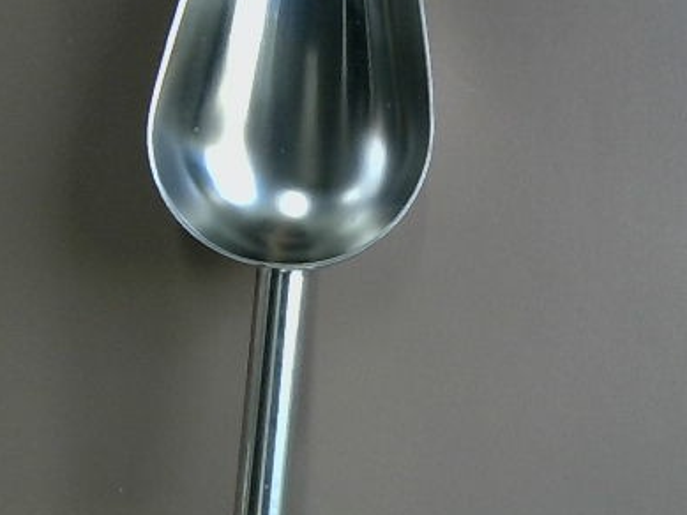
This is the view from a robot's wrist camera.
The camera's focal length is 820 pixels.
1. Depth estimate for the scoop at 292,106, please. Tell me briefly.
The scoop at 292,106 sits about 30.0 cm away.
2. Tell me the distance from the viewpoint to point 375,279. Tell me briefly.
Estimated at 32.4 cm.
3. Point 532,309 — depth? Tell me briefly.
Its depth is about 31.9 cm.
